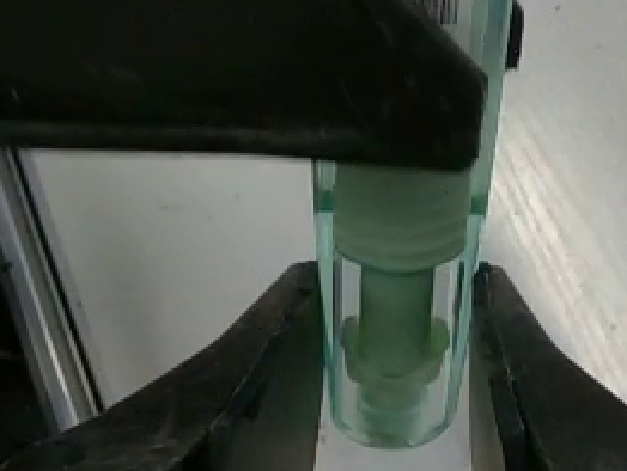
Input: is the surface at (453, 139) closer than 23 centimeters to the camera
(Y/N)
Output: Y
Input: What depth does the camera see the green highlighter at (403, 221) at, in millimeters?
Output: About 128 millimeters
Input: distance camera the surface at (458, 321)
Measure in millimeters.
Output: About 141 millimeters
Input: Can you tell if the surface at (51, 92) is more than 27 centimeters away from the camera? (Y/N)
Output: N
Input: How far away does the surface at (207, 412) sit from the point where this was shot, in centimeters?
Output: About 9.0 centimeters
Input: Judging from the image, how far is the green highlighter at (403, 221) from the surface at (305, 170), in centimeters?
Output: About 31.8 centimeters
